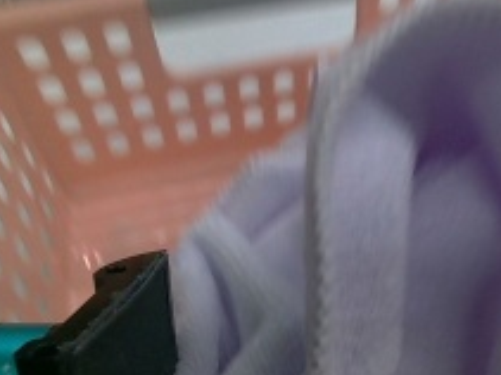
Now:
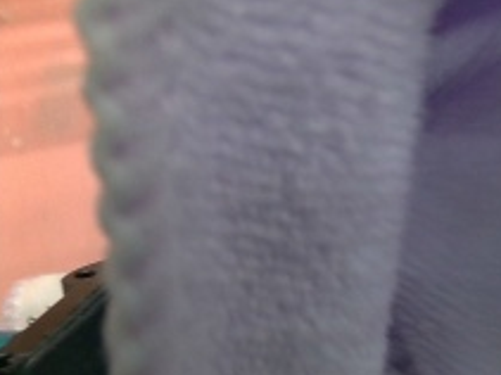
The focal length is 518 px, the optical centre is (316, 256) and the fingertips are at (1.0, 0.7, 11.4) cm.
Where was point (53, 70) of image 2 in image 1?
[114, 232]
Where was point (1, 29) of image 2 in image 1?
[81, 205]
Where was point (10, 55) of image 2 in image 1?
[85, 221]
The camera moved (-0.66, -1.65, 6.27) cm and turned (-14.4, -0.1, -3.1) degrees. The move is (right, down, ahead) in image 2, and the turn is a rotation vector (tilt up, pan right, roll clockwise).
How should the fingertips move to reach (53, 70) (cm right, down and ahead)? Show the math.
Match in image 1: (114, 232)
Lens distortion: small
Corrected for the turn = (114, 232) rotated by (14.4, 0.1, 3.1) degrees = (111, 86)
Disparity in x = 111 - 53 = 58 px
Pixels from centre = 111 - 316 = -205 px
Depth = (focal length × move right - pixels from centre × move ahead) / disparity = (518 × (-0.66) - (-205) × 6.27) / 58 = (-341.88 - (-1285.35)) / 58 = 943.47 / 58 = 16.3 cm
Right of the camera = (x - centre x) × depth / focal length = (53 - 316) × 16.3 / 518 = -8.3 cm
Down from the camera = (y - centre y) × depth / focal length = (70 - 256) × 16.3 / 518 = -5.9 cm
Offset = (right, down, depth) - fingertips = (-8.3, -5.9, 16.3) - (1.0, 0.7, 11.4) = (-9.3, -6.6, 4.9) cm
Would closing now pinch that exact spot? no
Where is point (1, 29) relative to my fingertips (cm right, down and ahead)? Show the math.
Match in image 1: (81, 205)
Lens distortion: small
Corrected for the turn = (81, 205) rotated by (14.4, 0.1, 3.1) degrees = (74, 54)
Disparity in x = 74 - 1 = 73 px
Pixels from centre = 74 - 316 = -242 px
Depth = (focal length × move right - pixels from centre × move ahead) / disparity = (518 × (-0.66) - (-242) × 6.27) / 73 = (-341.88 - (-1517.34)) / 73 = 1175.46 / 73 = 16.1 cm
Right of the camera ≈ -9.9 cm
Down from the camera ≈ -7.2 cm
Offset = (right, down, depth) - fingertips = (-9.9, -7.2, 16.1) - (1.0, 0.7, 11.4) = (-10.9, -7.9, 4.7) cm
Would closing now pinch that exact spot? no
